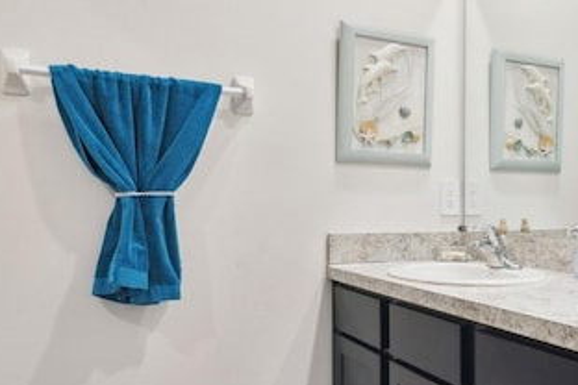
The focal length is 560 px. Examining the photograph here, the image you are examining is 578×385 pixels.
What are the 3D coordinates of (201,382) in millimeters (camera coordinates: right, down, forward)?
(-253, 569, 1676)

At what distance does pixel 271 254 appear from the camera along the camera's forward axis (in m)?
1.76

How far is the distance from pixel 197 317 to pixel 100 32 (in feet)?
2.75

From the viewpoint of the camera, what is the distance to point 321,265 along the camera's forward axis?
5.96ft

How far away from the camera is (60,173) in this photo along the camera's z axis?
1.58 m

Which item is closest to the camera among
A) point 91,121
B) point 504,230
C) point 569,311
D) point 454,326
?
point 569,311

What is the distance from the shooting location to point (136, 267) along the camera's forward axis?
1.52 meters

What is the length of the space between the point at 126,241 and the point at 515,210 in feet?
4.06

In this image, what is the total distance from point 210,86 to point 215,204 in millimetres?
343

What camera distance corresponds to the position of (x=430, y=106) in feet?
6.41

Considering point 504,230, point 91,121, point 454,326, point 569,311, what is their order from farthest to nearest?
1. point 504,230
2. point 91,121
3. point 454,326
4. point 569,311

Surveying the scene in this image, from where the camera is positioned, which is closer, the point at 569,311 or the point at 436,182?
the point at 569,311

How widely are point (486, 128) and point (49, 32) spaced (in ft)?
4.55

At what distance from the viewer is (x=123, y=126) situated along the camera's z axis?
5.14 feet

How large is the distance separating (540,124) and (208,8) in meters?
1.11

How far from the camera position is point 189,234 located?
168cm

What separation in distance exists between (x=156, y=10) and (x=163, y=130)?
1.17 feet

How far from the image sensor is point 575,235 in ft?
4.93

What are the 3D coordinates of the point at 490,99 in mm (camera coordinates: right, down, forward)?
(724, -334, 1926)

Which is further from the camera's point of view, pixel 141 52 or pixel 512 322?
pixel 141 52

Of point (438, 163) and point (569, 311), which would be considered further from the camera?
point (438, 163)

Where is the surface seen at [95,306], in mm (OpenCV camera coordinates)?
(-516, 317, 1598)

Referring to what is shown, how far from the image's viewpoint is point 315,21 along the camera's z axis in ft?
6.07
